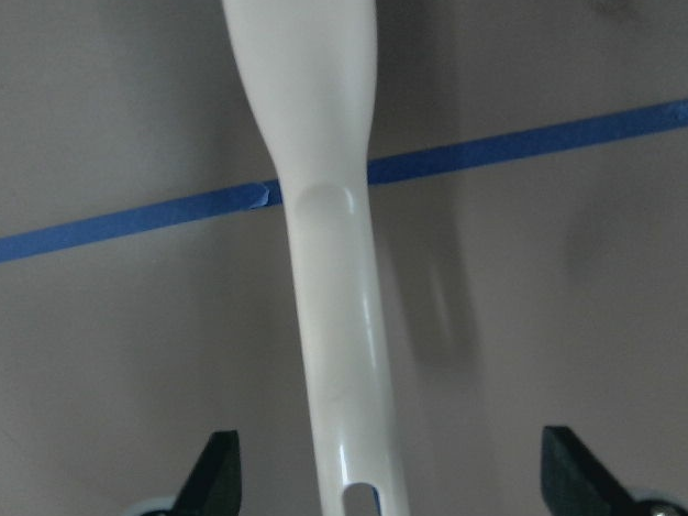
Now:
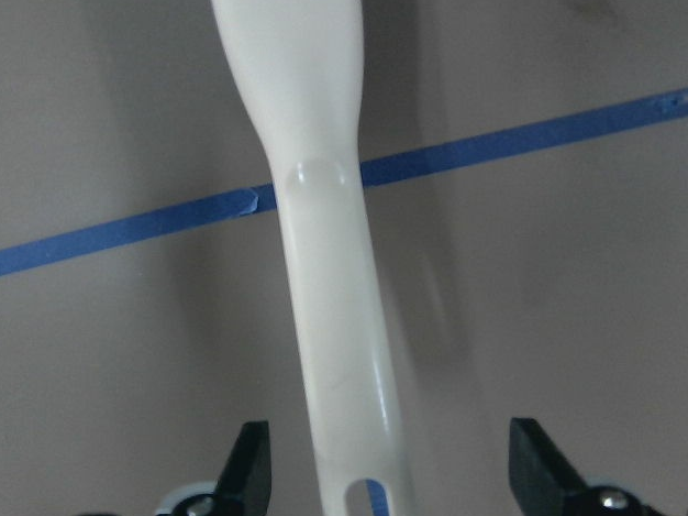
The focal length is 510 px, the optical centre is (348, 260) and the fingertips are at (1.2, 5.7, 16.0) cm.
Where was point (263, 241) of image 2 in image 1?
[273, 234]
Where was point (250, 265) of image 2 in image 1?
[259, 255]
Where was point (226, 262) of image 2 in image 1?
[237, 251]
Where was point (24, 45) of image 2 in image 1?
[39, 36]
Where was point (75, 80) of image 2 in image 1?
[90, 72]
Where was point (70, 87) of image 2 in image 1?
[85, 79]
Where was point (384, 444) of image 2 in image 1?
[380, 451]
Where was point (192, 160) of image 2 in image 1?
[206, 154]
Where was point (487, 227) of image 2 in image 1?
[494, 226]
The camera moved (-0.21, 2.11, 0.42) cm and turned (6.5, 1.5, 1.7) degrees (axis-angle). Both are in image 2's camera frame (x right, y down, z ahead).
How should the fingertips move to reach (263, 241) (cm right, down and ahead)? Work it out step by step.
Match in image 1: (273, 234)
Lens distortion: small
With the camera's turn undone = (273, 234) rotated by (-6.5, -1.5, -1.7) degrees = (259, 294)
Shift in y = 294 - 241 = 53 px
Pixels from centre = 294 - 260 = 34 px
Depth = (focal length * move down - pixels from centre * move ahead) / shift = (510 * 2.11 - 34 * 0.42) / 53 = (1076.1 - 14.28) / 53 = 1061.82 / 53 = 20.0 cm
Right of the camera = (x - centre x) * depth / focal length = (263 - 348) * 20.0 / 510 = -3.3 cm
Down from the camera = (y - centre y) * depth / focal length = (241 - 260) * 20.0 / 510 = -0.7 cm
Offset = (right, down, depth) - fingertips = (-3.3, -0.7, 20.0) - (1.2, 5.7, 16.0) = (-4.5, -6.4, 4.0) cm
Is that point where the fingertips would close? no
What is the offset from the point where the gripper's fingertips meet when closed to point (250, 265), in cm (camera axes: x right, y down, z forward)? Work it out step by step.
Match in image 1: (259, 255)
Lens distortion: small
With the camera's turn undone = (259, 255) rotated by (-6.5, -1.5, -1.7) degrees = (245, 316)
Shift in y = 316 - 265 = 51 px
Pixels from centre = 316 - 260 = 56 px
Depth = (focal length * move down - pixels from centre * move ahead) / shift = (510 * 2.11 - 56 * 0.42) / 51 = (1076.1 - 23.52) / 51 = 1052.58 / 51 = 20.6 cm
Right of the camera = (x - centre x) * depth / focal length = (250 - 348) * 20.6 / 510 = -4.0 cm
Down from the camera = (y - centre y) * depth / focal length = (265 - 260) * 20.6 / 510 = 0.2 cm
Offset = (right, down, depth) - fingertips = (-4.0, 0.2, 20.6) - (1.2, 5.7, 16.0) = (-5.2, -5.5, 4.6) cm
Is that point where the fingertips would close? no
